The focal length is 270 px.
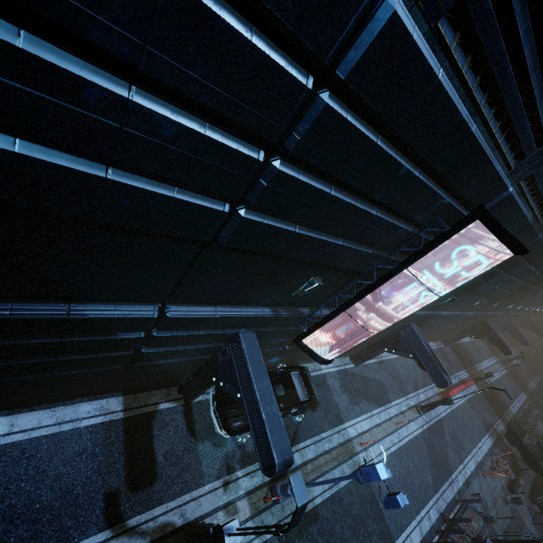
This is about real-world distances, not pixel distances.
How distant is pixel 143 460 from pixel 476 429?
26863 mm

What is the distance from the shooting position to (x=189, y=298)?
6.06m

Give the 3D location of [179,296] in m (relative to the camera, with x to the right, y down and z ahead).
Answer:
(-1.99, 0.54, 5.87)

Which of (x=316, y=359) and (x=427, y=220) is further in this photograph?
(x=316, y=359)

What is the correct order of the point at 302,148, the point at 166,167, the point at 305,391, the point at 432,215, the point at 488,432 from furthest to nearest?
the point at 488,432 > the point at 305,391 > the point at 432,215 > the point at 302,148 > the point at 166,167

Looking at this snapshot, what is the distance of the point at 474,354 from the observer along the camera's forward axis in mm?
34406

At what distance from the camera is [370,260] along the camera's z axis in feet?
23.0

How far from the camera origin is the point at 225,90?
2682 millimetres

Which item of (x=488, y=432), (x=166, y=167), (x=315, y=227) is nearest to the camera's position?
(x=166, y=167)

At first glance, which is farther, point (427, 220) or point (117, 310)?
point (427, 220)

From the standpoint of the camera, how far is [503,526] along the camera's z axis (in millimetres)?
17609

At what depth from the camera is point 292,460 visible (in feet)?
22.0

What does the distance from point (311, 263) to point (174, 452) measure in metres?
8.46

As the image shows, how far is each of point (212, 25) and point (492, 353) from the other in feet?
167

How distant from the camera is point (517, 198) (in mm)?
6945

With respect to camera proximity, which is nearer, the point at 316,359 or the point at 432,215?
the point at 432,215

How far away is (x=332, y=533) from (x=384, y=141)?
14.5 metres

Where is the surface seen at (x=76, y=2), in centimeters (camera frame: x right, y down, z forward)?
(-137, -190, 192)

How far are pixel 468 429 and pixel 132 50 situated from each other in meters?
30.5

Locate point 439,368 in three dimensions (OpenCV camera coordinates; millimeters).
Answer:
(9002, 5219, 14586)

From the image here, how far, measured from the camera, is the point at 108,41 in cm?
213

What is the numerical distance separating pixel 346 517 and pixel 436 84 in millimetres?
15587

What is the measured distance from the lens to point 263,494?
1042cm
